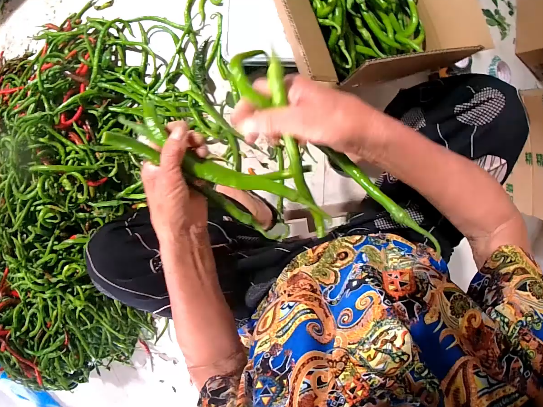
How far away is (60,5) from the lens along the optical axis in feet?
1.664

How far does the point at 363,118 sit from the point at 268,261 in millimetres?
242

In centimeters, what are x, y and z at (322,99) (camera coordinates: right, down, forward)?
(4.4, -9.0, 22.7)

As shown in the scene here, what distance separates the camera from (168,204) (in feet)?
0.872

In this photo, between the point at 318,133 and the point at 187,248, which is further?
the point at 187,248

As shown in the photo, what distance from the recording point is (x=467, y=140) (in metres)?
0.295

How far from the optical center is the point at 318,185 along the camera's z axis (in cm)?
68.9

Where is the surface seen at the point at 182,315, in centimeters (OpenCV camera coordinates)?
(-10.7, 13.8, 30.7)

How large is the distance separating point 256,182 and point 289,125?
0.095 metres

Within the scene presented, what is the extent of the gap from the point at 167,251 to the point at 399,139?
25.7 centimetres

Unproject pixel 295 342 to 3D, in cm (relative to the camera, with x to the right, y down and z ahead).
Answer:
(2.5, 14.4, 26.2)

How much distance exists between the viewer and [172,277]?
0.291 m

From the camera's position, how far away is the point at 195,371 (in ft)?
1.029

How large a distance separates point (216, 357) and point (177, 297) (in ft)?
0.332

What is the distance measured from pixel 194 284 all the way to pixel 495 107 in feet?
1.379

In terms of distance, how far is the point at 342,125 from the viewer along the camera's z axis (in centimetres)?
22.6

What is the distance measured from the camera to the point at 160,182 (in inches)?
10.34

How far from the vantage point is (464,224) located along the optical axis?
0.256 metres

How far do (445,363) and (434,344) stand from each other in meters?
0.026
